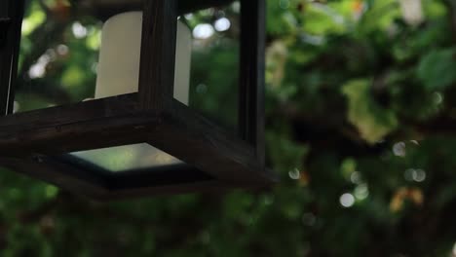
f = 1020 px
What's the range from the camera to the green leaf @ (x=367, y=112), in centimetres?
That's 125.3 centimetres.
